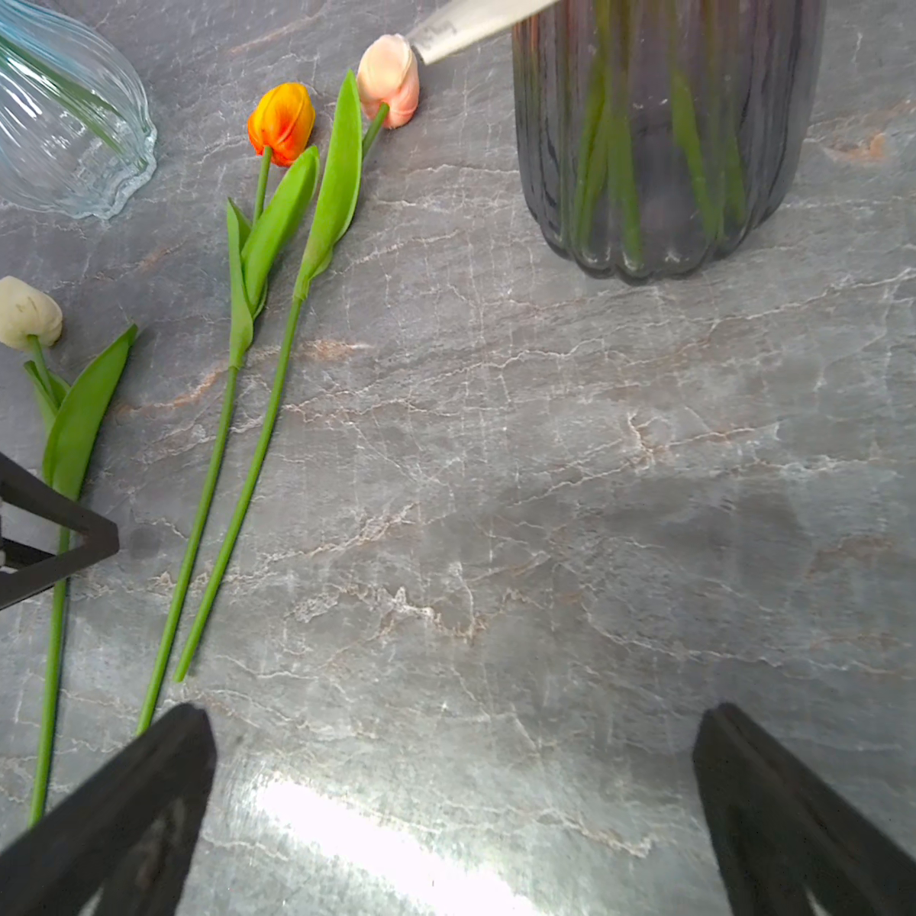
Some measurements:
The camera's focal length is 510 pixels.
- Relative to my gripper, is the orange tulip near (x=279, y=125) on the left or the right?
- Left
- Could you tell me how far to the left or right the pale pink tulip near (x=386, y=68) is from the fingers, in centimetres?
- Left: 3.6cm
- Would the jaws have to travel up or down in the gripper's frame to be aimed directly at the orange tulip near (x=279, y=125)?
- Up
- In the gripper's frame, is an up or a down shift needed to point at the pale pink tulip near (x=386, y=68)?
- Up
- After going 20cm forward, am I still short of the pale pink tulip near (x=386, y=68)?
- Yes
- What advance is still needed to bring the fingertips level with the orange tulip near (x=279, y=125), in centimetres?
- ~27.4cm
